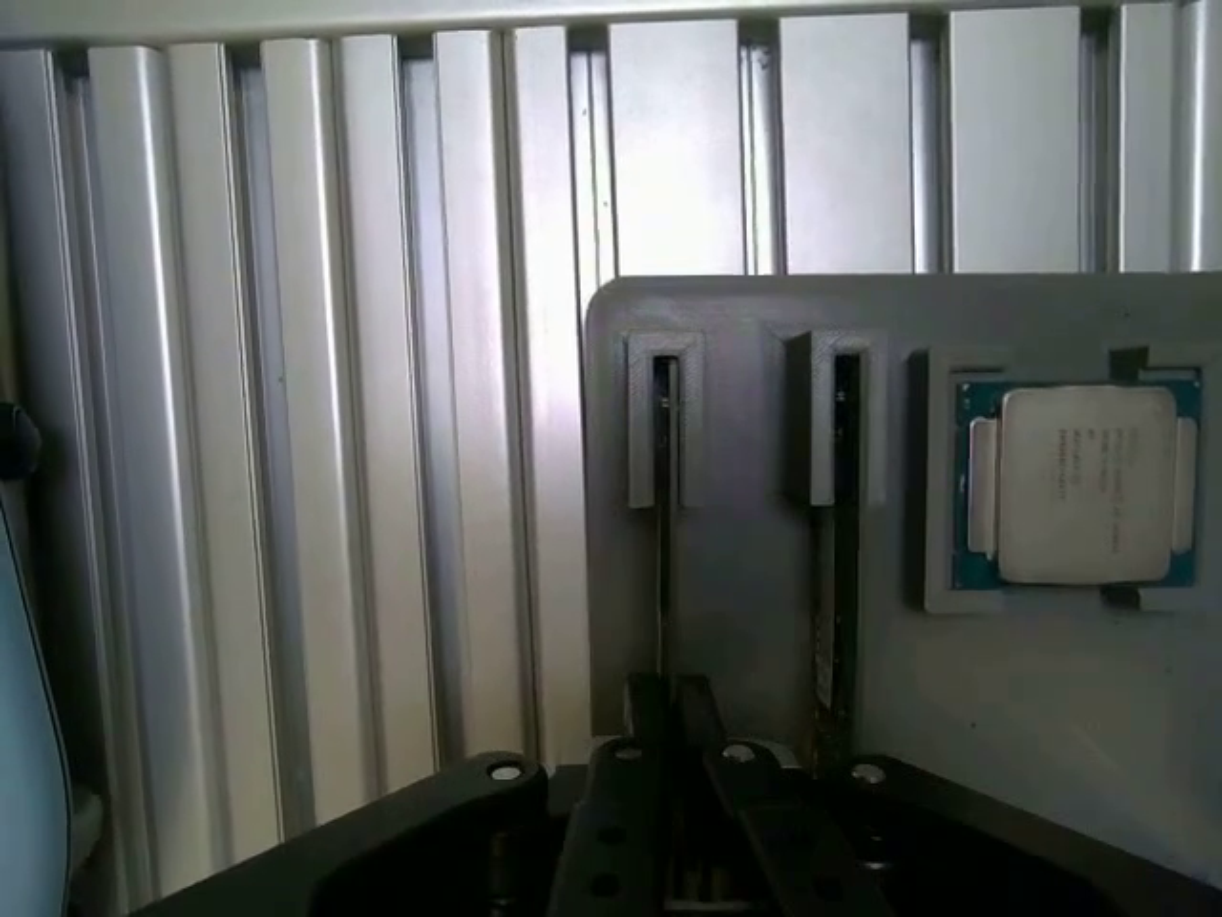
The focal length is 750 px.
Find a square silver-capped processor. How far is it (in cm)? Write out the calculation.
Pixel: (1089, 449)
Edges: (1086, 386), (1086, 583)
Span in the image = 583 - 386 = 197 px
Physical span ≈ 4.2 cm
Distance = focal length · physical span / span in the image = 750 · 4.2 / 197 = 16.0 cm
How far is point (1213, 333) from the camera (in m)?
0.168
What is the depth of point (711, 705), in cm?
13.2
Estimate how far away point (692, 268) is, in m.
0.175
